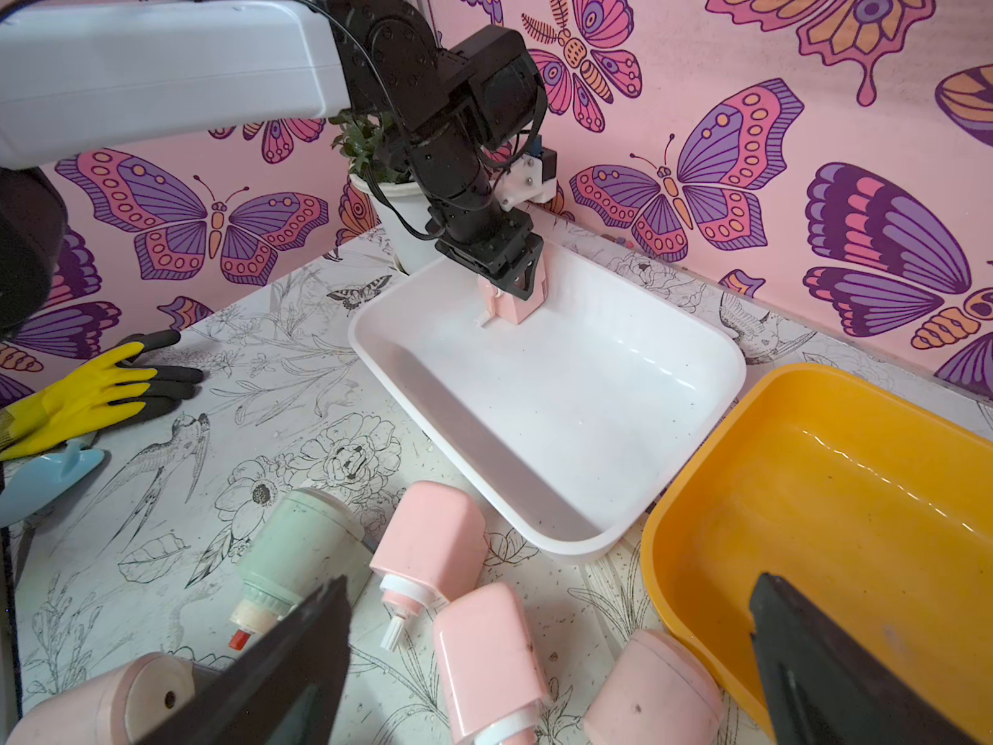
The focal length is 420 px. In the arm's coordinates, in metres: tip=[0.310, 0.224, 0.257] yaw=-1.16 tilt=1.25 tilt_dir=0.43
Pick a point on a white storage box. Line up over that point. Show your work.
White storage box: at (545, 419)
Going straight down, the gripper lands at: (576, 739)
Error right in the picture ~ -0.023 m
Error up in the picture ~ 0.237 m
Picture right, in the arm's axes = (cos(yaw), sin(yaw)) = (cos(-1.16), sin(-1.16)) = (0.399, -0.917)
Picture up, in the arm's axes = (-sin(yaw), cos(yaw)) = (0.917, 0.399)
Move = error right * picture right + error up * picture up = -0.023 * (0.399, -0.917) + 0.237 * (0.917, 0.399) = (0.208, 0.116) m
New position = tip + move = (0.310, 0.224) + (0.208, 0.116) = (0.518, 0.340) m
Distance to move = sqrt(0.208**2 + 0.116**2) = 0.238 m
Lined up to begin with (within 0.02 m)? 0.238 >= 0.02, so no
